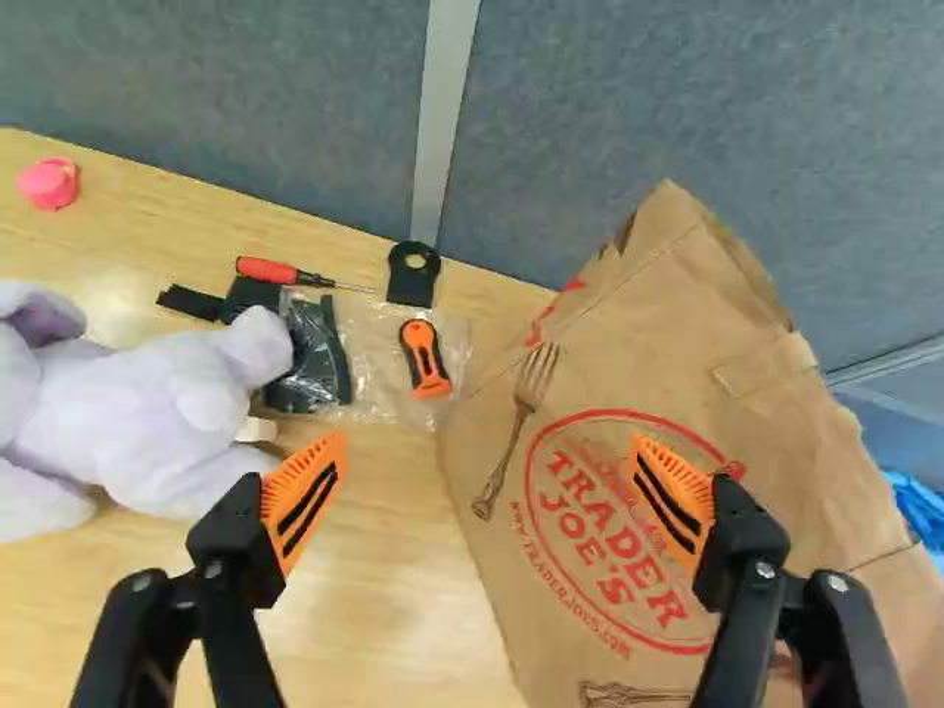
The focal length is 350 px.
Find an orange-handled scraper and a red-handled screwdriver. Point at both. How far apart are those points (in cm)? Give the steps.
Orange-handled scraper: at (425, 359), depth ≈ 45.9 cm
Red-handled screwdriver: at (267, 269), depth ≈ 43.3 cm
Gap in the image plane ≈ 22.0 cm
Depth gap = 45.9 − 43.3 = 2.6 cm
Distance = √(gap in the image plane² + depth gap²) = √(22.0² + 2.6²) = 22.2 cm
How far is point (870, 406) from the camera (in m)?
0.810
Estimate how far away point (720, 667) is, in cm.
8.2
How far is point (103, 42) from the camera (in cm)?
36.4
